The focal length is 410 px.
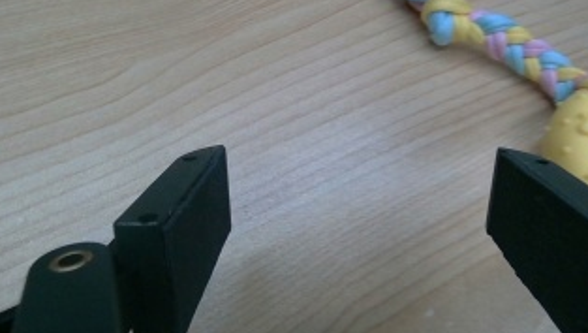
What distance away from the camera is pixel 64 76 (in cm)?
15.4

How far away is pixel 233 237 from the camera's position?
0.415 ft

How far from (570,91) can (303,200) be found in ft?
0.337

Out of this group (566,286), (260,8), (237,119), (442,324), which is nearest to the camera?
(566,286)

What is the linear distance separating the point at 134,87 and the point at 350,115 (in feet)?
0.261

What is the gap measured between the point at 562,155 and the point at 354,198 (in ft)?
0.210

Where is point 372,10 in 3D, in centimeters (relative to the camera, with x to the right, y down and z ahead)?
(3.4, -6.6, 16.9)

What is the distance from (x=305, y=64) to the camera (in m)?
0.156

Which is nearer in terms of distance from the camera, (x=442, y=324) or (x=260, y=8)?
(x=442, y=324)

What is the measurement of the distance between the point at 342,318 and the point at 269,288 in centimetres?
2.2

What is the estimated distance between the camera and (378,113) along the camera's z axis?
5.71 inches

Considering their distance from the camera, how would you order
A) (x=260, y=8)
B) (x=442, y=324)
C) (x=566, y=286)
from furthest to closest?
(x=260, y=8) → (x=442, y=324) → (x=566, y=286)

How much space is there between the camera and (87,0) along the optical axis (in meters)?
0.172

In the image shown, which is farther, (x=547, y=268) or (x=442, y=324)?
(x=442, y=324)

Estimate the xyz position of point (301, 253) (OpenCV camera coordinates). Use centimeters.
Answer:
(0.3, 2.6, 12.4)

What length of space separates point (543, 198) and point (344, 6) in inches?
4.85

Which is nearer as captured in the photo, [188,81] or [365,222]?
[365,222]

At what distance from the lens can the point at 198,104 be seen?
0.486 ft

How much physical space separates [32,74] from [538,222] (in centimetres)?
17.0

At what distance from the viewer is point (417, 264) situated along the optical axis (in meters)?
0.121

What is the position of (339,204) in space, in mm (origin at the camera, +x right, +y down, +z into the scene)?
(15, 12, 131)

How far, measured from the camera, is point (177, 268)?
0.071 metres

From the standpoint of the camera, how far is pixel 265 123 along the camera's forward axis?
0.144 metres
